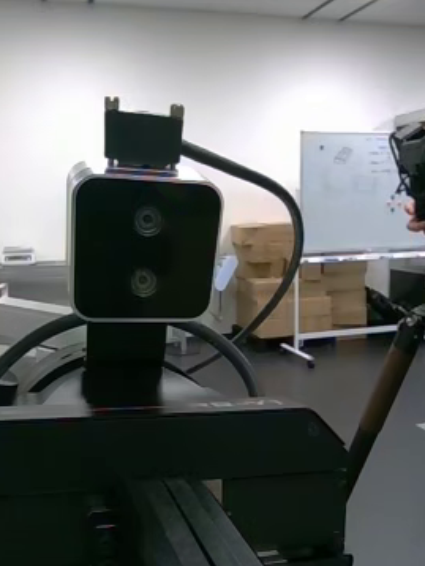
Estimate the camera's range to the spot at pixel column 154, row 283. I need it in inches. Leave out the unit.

7.1

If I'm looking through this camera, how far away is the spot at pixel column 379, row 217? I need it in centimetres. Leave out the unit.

494.3

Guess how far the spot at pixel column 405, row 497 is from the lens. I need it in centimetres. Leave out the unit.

254.3

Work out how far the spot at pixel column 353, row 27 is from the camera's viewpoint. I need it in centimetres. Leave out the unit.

575.9

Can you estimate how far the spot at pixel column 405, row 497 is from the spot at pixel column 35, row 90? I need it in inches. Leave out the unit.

159.0

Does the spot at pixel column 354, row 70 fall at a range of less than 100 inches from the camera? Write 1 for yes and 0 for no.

0

